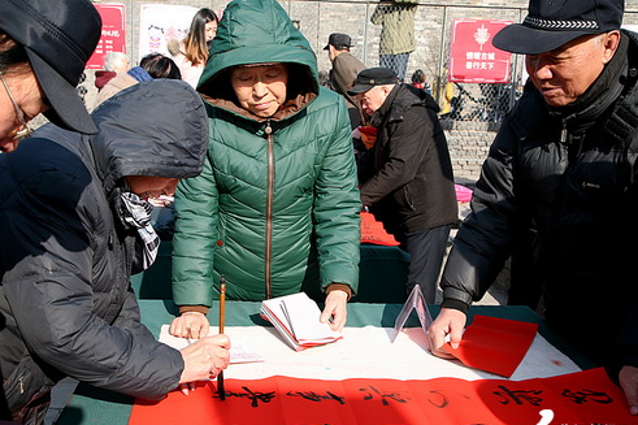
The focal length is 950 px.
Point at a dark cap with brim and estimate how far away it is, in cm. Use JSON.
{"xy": [372, 79], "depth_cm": 405.4}
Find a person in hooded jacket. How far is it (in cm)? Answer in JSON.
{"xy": [74, 256], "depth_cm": 192.2}
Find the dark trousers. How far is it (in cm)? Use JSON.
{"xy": [425, 257], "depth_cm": 382.9}
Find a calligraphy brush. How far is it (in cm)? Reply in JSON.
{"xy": [221, 330], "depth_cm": 222.7}
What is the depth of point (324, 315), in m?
2.498
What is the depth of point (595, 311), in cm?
242.0
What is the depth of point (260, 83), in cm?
262.6
